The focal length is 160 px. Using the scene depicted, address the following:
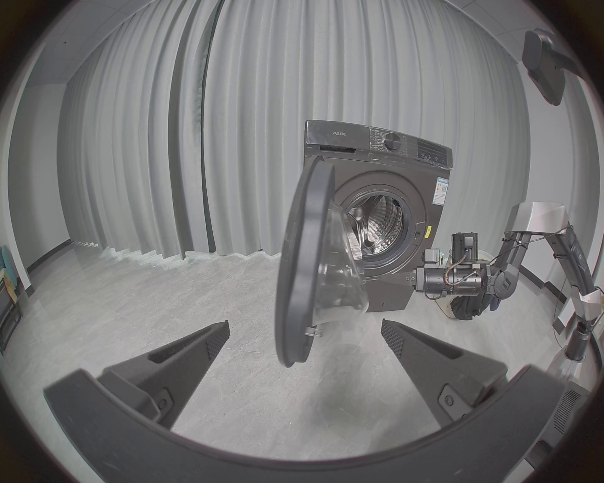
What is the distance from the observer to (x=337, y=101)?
82.4 cm

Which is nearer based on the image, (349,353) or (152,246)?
(349,353)

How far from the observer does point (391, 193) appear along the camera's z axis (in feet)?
1.79

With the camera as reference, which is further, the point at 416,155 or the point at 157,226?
the point at 157,226

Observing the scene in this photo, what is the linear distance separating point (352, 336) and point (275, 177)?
1.04 metres

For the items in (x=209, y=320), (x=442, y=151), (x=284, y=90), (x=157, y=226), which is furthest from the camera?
(x=157, y=226)

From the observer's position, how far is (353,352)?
593mm

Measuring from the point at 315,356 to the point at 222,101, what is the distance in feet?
5.10

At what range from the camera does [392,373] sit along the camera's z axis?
1.596 ft

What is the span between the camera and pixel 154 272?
991 mm

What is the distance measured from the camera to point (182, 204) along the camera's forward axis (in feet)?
3.46

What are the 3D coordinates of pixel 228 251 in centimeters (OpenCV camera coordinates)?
(-59.8, 8.5, 126.8)

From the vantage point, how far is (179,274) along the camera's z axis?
3.287 ft

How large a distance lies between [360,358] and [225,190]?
1281 millimetres

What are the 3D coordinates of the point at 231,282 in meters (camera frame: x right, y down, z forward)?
(-0.455, 0.271, 0.992)

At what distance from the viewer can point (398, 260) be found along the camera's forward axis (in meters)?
0.65

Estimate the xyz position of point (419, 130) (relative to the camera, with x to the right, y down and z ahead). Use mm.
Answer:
(816, -765, 846)

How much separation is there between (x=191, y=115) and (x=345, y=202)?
1.15m

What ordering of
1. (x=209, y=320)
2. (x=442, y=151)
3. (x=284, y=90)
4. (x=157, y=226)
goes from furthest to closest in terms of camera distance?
(x=157, y=226) > (x=284, y=90) > (x=209, y=320) > (x=442, y=151)

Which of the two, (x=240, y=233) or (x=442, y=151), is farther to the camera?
(x=240, y=233)

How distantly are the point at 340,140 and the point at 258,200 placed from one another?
2.564 feet

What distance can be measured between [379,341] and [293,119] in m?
1.32

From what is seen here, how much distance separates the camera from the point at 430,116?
0.83m
